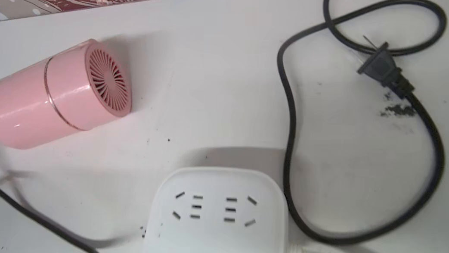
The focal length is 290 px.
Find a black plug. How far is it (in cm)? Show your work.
Location: (379, 67)
Endpoints: (370, 55), (409, 94)
Apparent size = √((409 − 370)² + (94 − 55)²) = 55 px
Physical size ≈ 3.9 cm
Distance = focal length × physical size ÷ apparent size = 290 × 3.9 ÷ 55 = 20.6 cm
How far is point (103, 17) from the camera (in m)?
0.359
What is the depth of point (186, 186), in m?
0.212
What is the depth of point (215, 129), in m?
0.257
